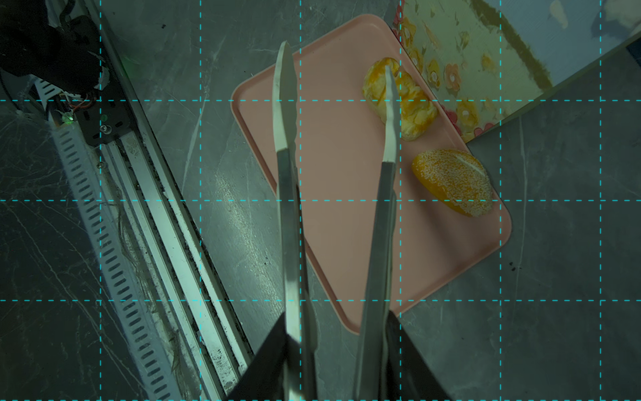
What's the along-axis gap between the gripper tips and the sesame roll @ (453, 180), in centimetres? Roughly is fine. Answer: 19cm.
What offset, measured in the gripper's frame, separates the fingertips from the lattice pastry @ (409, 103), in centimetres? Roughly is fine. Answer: To get to the lattice pastry @ (409, 103): 10cm to the right, 5cm up and 25cm forward.
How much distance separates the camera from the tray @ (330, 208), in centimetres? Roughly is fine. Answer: 33cm or so.
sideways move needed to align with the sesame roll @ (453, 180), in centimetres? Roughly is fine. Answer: Maybe 15cm to the right.
